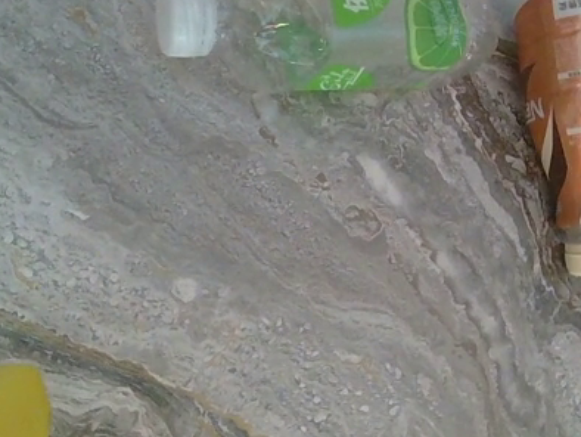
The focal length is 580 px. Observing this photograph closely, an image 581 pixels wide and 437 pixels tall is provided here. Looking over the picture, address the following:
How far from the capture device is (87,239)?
0.239 metres

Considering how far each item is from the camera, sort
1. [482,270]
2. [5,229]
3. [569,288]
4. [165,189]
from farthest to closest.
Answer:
[569,288] → [482,270] → [165,189] → [5,229]

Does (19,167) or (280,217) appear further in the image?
(280,217)

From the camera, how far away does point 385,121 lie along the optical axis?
30.7cm

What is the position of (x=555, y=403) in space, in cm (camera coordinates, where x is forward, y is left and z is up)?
(31.3, -14.4, -10.1)

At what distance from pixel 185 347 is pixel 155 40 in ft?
0.454

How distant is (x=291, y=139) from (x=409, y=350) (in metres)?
0.118

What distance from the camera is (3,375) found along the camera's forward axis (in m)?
0.088

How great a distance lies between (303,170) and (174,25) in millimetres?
92

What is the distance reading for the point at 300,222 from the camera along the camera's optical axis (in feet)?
0.907

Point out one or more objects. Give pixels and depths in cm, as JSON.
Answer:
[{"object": "orange bottle", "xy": [575, 114], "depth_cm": 30.3}, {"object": "green-label bottle", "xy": [328, 18], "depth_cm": 23.8}]

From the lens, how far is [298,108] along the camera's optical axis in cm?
28.8

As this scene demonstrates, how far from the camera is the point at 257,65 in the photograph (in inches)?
10.53

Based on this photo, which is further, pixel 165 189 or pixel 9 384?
pixel 165 189

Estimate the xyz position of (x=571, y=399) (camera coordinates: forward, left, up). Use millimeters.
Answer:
(318, -156, -100)

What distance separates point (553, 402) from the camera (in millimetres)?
313

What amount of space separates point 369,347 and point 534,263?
120 mm

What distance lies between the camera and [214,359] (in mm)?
249
